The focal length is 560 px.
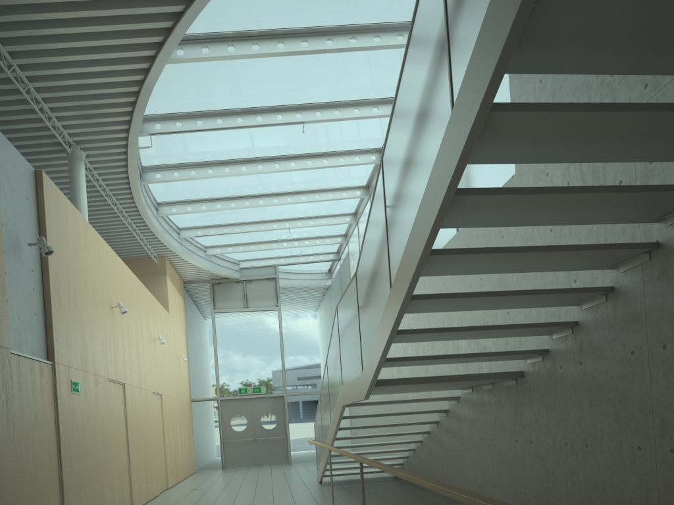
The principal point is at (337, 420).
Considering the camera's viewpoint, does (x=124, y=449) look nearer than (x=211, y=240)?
Yes

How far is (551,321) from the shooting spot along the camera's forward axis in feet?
15.9

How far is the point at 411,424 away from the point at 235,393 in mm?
9564

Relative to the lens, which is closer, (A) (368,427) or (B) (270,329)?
(A) (368,427)

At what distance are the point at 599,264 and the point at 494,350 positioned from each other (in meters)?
2.30

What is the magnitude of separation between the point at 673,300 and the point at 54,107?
7.25 metres

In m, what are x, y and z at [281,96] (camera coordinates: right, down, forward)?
(-0.81, -4.71, 8.14)

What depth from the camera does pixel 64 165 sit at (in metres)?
8.36

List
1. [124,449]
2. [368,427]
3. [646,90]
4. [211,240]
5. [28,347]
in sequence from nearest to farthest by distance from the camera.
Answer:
[646,90]
[28,347]
[368,427]
[124,449]
[211,240]

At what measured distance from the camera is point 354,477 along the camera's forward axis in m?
11.9

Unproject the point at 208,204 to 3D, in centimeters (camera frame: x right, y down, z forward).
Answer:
(-268, -450, 1169)

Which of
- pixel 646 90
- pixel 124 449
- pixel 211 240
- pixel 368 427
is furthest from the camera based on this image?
pixel 211 240

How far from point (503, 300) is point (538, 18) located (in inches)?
84.2

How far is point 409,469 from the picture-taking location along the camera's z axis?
10.2 metres

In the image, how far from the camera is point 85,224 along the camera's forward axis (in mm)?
7381

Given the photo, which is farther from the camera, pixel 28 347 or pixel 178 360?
pixel 178 360

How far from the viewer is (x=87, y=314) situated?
7.18 metres

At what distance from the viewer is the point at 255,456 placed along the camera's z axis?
16.9m

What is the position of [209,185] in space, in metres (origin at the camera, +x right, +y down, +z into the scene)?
(-2.50, -4.60, 10.99)

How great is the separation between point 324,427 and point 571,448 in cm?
530

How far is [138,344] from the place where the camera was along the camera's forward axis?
10028 mm

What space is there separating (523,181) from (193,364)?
1294 cm

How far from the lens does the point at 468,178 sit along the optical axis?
6580 mm
